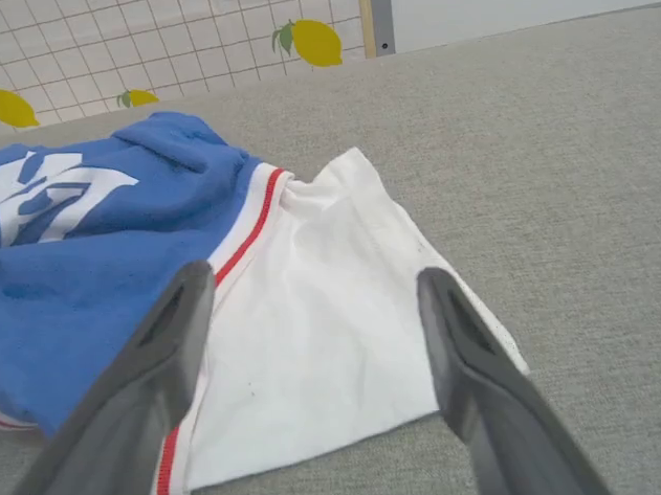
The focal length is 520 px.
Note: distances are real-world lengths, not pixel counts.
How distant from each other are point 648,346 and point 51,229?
23.4 centimetres

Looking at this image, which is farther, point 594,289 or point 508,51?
point 508,51

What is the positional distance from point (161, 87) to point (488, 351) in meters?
0.892

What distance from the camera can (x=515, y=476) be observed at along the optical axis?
6.7 cm

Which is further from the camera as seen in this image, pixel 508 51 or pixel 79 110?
pixel 79 110

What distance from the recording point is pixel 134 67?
2.765ft

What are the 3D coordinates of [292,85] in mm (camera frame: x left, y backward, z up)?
(29, -387, 123)

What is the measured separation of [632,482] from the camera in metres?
0.161

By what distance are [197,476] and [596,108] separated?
0.282 metres

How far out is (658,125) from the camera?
0.925 ft

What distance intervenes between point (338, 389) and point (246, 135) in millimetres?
201

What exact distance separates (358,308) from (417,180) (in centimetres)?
9.3

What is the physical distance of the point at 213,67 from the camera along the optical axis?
854mm

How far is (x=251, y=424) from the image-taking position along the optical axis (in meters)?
0.184

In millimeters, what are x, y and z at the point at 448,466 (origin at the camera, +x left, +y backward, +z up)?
(-38, -170, -70)

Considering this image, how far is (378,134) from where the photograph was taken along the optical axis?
0.312 m

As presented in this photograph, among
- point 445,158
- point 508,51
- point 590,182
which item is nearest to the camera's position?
point 590,182

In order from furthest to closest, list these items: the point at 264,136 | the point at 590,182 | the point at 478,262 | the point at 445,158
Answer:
the point at 264,136 > the point at 445,158 > the point at 590,182 > the point at 478,262

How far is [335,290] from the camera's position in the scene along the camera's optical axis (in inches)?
8.36

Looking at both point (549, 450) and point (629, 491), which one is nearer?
point (549, 450)

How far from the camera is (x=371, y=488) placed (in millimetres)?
169

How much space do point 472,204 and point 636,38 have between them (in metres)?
0.226

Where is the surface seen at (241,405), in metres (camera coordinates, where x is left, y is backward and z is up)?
(0.033, -0.188, -0.057)
